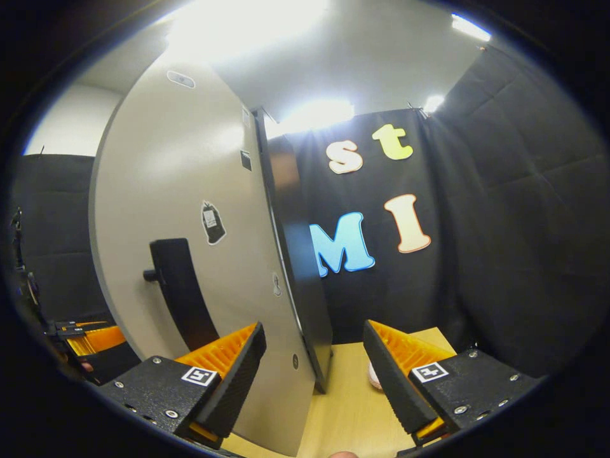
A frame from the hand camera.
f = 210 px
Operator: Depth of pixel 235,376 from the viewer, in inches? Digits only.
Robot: 2.8
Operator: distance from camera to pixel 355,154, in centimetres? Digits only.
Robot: 97.3
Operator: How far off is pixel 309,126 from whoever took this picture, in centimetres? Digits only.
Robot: 110.0
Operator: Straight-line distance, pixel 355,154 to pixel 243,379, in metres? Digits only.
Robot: 1.081
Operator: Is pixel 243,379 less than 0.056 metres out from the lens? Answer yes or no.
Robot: no
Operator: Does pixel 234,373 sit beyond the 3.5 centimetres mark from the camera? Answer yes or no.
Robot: yes
